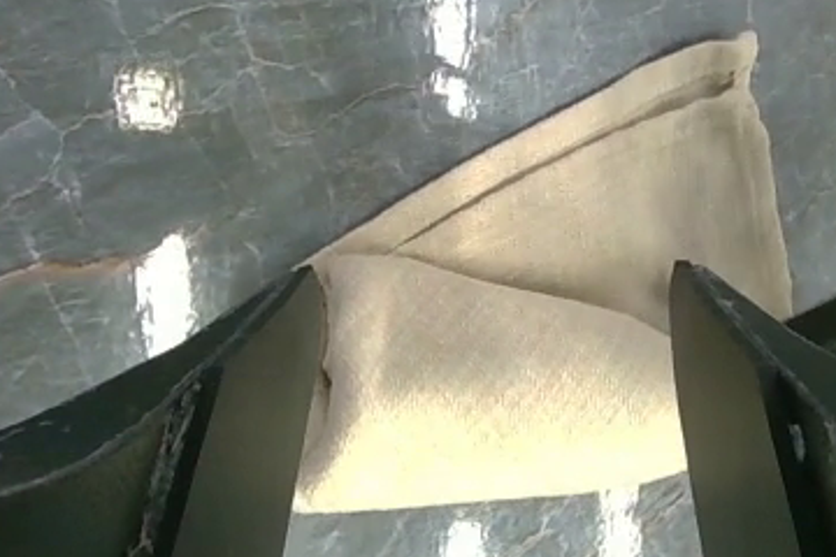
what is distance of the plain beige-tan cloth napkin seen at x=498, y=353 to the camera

8.1 inches

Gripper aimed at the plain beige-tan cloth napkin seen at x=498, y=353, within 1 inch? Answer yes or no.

no

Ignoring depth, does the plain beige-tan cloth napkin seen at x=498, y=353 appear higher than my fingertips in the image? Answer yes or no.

no

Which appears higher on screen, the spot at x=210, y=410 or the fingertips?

the fingertips

